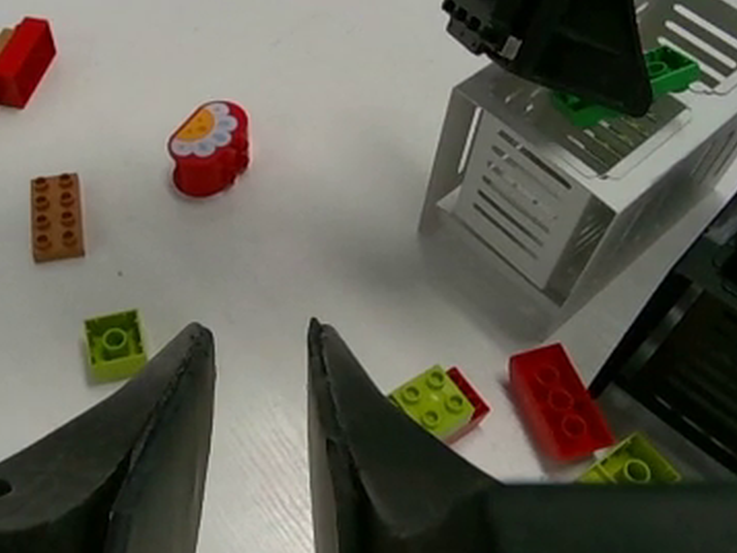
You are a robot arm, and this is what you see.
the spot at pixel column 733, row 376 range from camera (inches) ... 15.9
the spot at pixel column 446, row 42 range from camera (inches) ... 25.3
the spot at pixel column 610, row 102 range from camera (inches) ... 15.1
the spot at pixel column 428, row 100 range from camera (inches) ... 23.8
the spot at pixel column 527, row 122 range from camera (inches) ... 16.4
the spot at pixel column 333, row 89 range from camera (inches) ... 23.7
